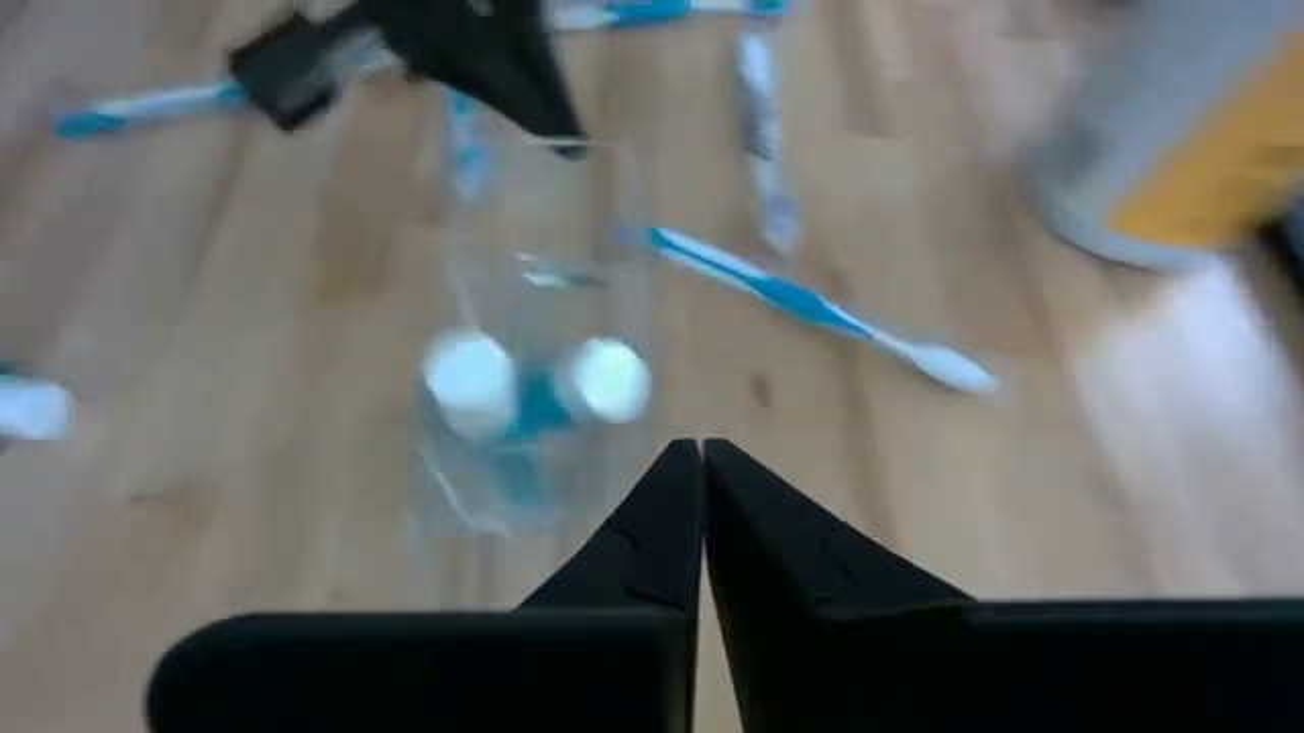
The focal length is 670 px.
Splitting the picture with one vertical line so the toothbrush located at (x=726, y=267) and the white cap located at (x=469, y=369) land on different sides, which side gets the toothbrush located at (x=726, y=267): left or right?

right

If I put my fingers on the right side of the toothbrush located at (x=726, y=267), from the camera's view, are they between the toothbrush located at (x=726, y=267) and the white cap located at (x=469, y=369)?

no

